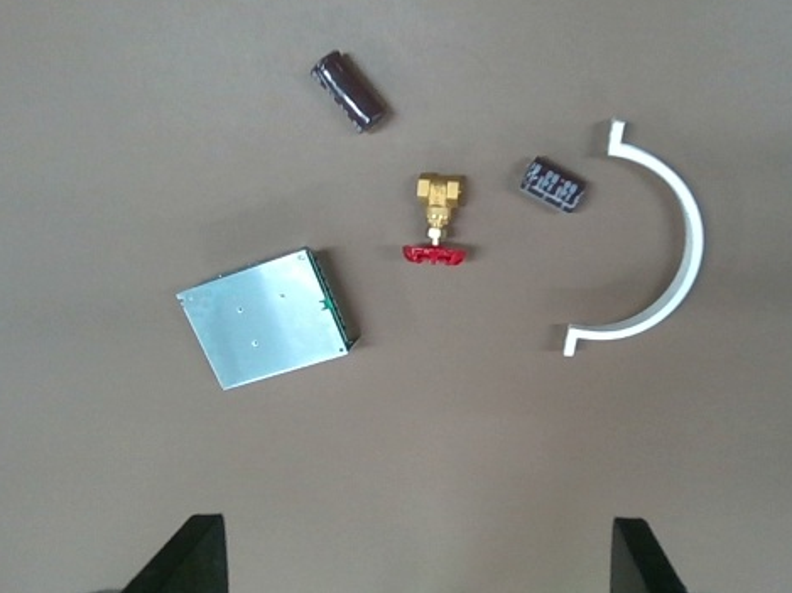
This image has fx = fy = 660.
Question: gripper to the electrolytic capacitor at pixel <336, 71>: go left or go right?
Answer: Left.

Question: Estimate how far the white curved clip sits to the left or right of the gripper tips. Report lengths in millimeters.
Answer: 183 millimetres to the right.

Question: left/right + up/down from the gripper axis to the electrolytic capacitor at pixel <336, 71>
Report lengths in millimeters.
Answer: 87 millimetres to the left; 215 millimetres up.

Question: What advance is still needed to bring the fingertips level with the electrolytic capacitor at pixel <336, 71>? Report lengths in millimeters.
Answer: Approximately 369 millimetres.

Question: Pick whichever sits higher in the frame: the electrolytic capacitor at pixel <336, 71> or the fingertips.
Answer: The electrolytic capacitor at pixel <336, 71>.

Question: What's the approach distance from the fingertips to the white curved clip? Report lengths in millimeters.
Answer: Approximately 381 millimetres.

